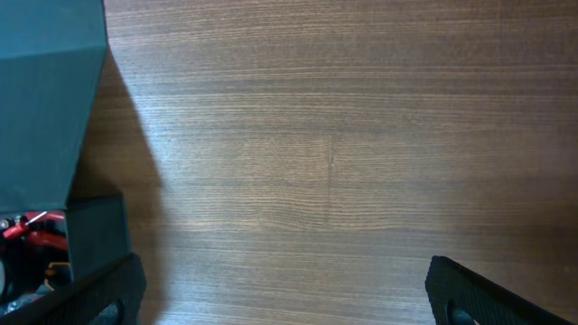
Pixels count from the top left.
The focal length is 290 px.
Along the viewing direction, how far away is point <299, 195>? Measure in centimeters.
Roughly 31.6 cm.
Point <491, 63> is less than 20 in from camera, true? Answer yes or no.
Yes
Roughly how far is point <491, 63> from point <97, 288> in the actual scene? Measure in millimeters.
Roughly 361 mm in a straight line.
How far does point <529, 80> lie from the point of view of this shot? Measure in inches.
Somewhere near 11.5 in.
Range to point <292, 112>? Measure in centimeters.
Somewhere near 31.1 cm.
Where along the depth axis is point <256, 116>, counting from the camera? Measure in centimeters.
That's 31.4 cm.
